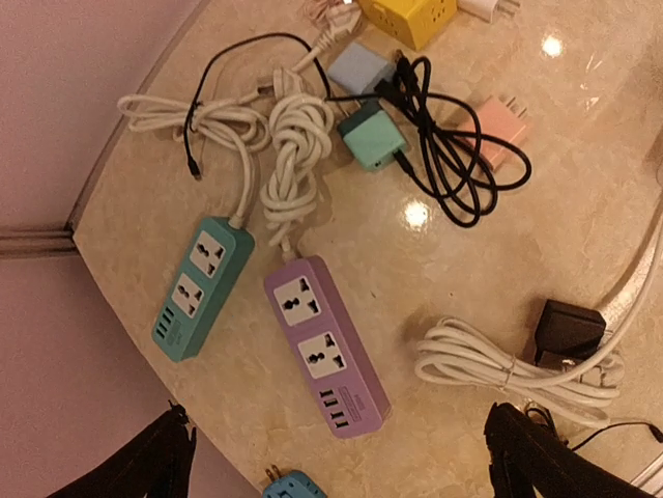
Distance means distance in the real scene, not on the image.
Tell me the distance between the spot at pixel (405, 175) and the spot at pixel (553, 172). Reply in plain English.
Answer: The estimated distance from the spot at pixel (553, 172) to the spot at pixel (405, 175) is 12.4 centimetres.
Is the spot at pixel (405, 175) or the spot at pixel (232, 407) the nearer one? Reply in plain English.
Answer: Of the spot at pixel (405, 175) and the spot at pixel (232, 407), the shallower in depth is the spot at pixel (405, 175).
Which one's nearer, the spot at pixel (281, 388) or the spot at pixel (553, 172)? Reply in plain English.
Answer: In this photo, of the spot at pixel (281, 388) and the spot at pixel (553, 172), the one closer to the camera is the spot at pixel (553, 172).
